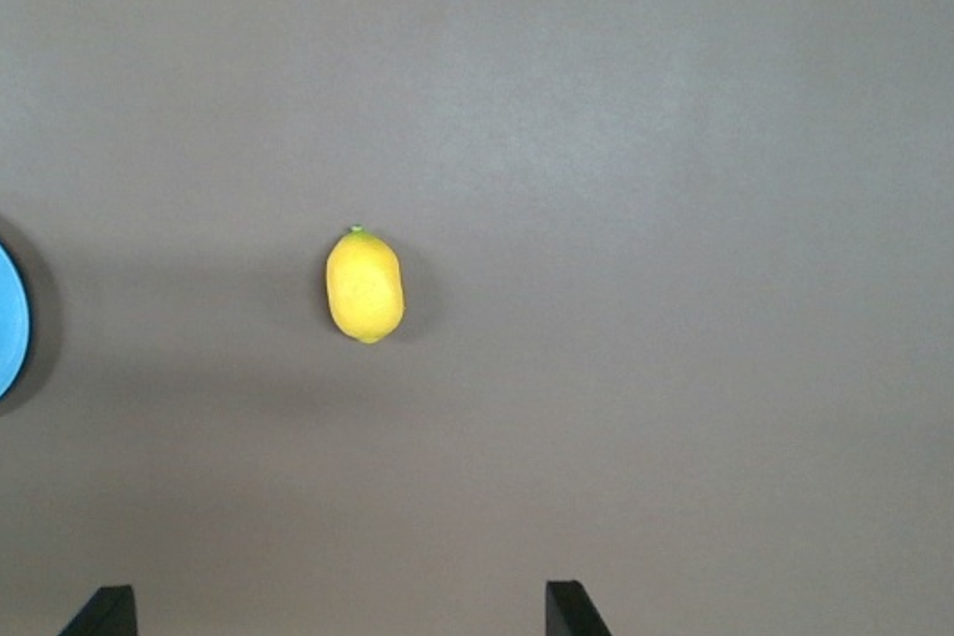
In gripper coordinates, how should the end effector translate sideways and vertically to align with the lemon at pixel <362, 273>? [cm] Shift 0.6 cm left and 6.6 cm up.
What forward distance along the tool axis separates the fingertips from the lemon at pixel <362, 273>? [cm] 37.0 cm or so.
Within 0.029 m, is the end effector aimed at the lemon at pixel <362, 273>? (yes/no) No
